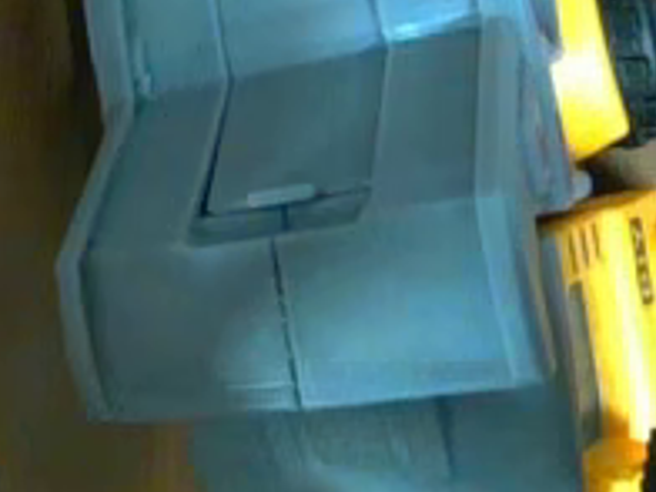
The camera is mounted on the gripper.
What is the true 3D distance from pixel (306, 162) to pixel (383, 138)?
8mm

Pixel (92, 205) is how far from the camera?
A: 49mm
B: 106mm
B

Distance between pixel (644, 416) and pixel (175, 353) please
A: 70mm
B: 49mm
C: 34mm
B

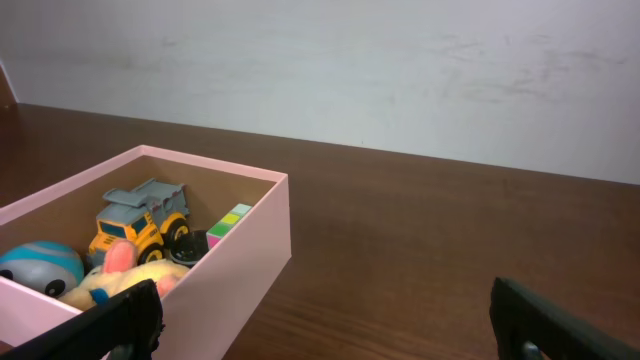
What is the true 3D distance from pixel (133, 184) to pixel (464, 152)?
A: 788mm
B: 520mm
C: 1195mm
B

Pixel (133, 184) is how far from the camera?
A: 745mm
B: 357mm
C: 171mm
B

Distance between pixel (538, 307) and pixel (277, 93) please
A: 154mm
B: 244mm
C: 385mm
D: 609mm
D

